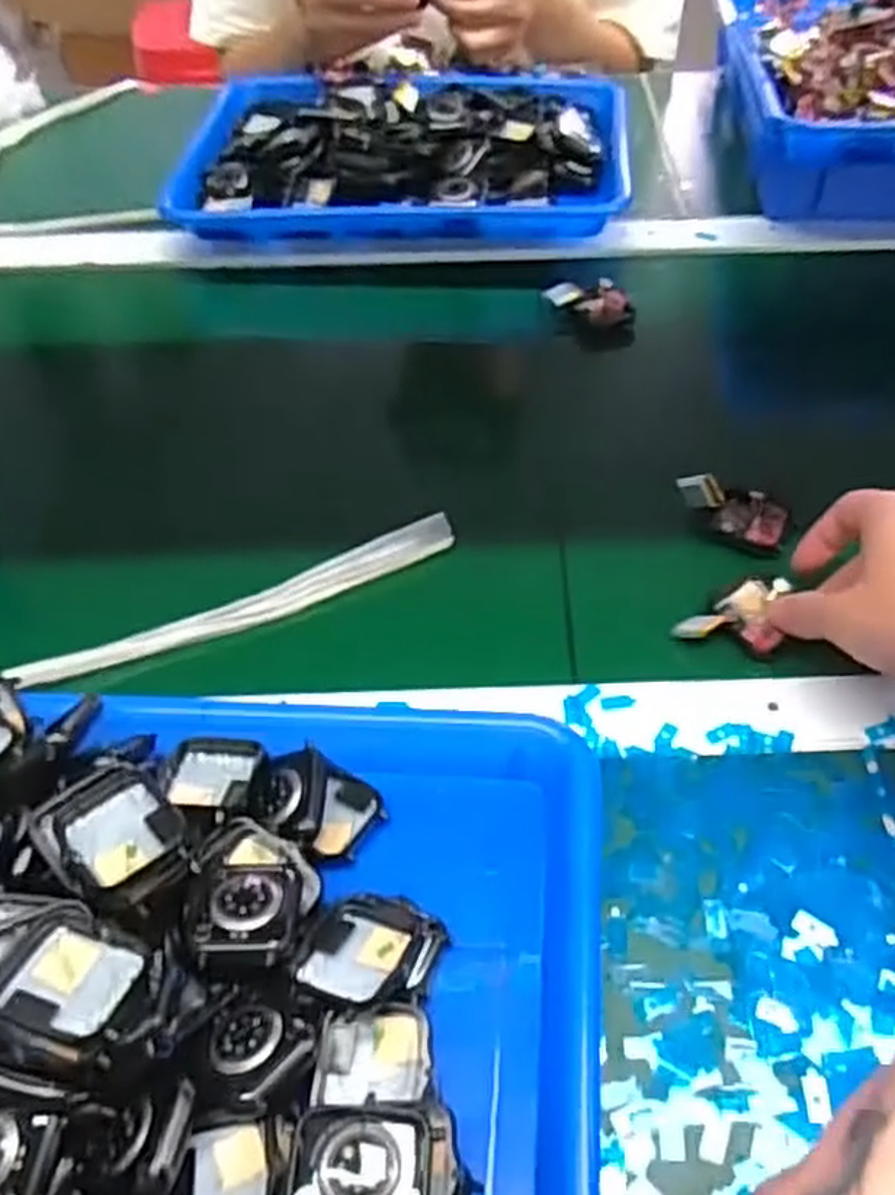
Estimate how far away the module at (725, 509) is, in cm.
51.2
